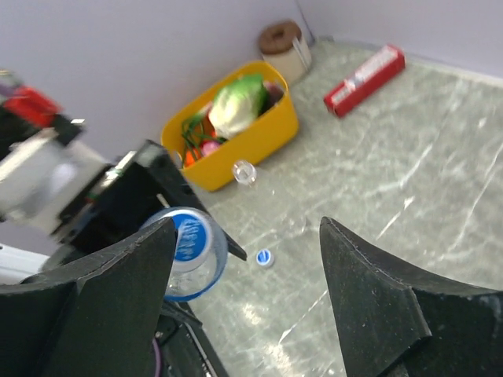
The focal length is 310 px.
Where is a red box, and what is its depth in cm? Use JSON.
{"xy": [387, 63], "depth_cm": 65.4}
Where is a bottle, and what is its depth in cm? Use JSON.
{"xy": [200, 261], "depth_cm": 19.1}
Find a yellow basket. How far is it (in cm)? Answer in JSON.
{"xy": [277, 126], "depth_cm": 65.4}
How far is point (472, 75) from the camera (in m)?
0.595
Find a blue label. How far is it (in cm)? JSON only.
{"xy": [191, 243], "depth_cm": 19.6}
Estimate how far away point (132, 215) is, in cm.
23.6
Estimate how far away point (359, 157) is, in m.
0.612
